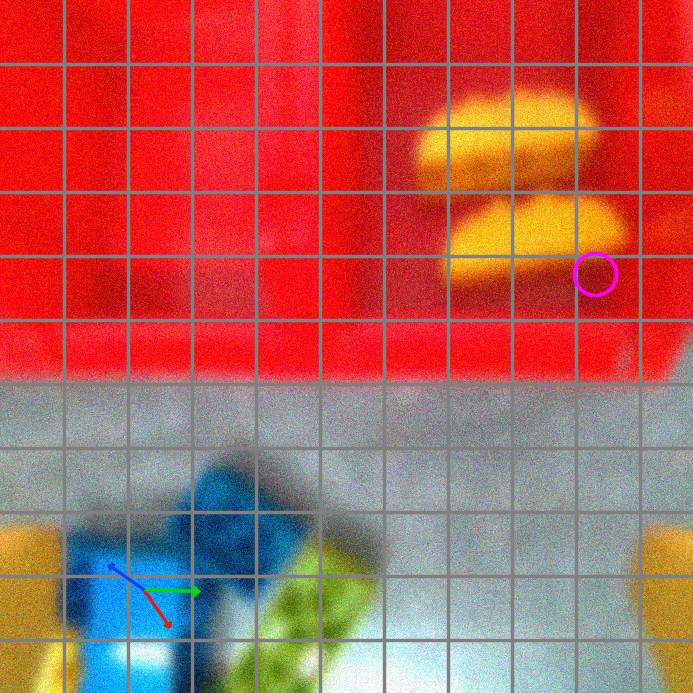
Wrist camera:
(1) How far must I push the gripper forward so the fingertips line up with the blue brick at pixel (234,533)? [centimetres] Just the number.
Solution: 10.1
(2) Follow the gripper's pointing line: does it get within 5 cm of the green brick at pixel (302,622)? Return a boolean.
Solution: False
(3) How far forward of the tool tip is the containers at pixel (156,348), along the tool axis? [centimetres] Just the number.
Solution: 12.1
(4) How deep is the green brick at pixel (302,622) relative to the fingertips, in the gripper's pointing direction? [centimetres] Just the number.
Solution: 7.8
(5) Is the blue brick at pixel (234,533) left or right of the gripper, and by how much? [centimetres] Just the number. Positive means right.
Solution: -4.6
